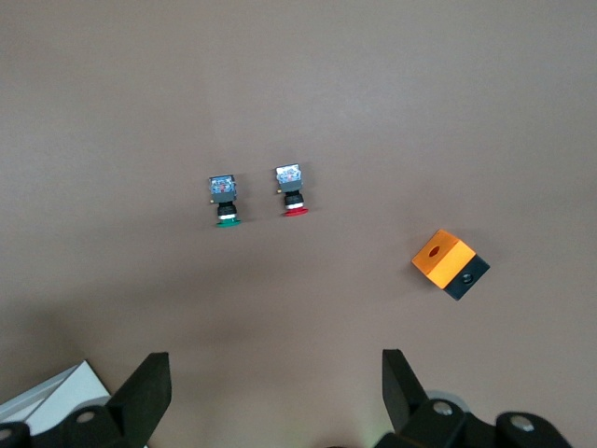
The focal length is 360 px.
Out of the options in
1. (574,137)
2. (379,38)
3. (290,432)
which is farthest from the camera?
(290,432)

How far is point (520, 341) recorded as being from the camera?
2.119 feet

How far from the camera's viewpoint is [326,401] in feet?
2.193

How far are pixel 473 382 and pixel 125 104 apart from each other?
764mm

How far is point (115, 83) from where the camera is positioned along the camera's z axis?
21.17 inches

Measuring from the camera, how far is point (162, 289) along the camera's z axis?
0.613m

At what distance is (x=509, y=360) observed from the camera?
65.5cm

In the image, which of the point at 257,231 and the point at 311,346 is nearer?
the point at 257,231

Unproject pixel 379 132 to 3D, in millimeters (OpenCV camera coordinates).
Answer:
(122, -145, 558)

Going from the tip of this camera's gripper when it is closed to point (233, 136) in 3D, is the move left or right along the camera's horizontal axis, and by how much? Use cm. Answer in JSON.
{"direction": "left", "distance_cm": 9.3}

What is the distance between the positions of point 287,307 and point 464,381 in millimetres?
359

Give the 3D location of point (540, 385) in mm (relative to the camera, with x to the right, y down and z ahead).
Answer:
(448, 300, 668)

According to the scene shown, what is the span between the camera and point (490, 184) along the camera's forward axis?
579 mm

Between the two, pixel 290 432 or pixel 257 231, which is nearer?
pixel 257 231

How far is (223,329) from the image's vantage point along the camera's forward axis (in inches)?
24.86

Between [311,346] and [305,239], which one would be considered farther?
[311,346]

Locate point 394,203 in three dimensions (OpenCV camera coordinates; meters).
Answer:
(0.151, -0.036, 0.584)

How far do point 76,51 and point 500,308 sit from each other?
79.8 cm

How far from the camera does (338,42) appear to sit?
0.529 meters

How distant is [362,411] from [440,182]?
443 mm

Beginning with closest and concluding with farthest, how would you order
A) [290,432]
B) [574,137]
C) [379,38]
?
1. [379,38]
2. [574,137]
3. [290,432]

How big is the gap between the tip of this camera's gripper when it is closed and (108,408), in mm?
71

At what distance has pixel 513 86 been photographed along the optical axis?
0.545 meters

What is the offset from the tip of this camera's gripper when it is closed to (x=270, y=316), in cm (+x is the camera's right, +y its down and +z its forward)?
(-4.2, 9.9, 46.3)

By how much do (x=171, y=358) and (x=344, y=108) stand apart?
1.710ft

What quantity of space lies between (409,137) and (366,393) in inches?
18.20

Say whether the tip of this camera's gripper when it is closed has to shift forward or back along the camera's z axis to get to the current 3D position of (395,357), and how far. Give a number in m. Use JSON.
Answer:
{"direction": "back", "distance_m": 0.027}
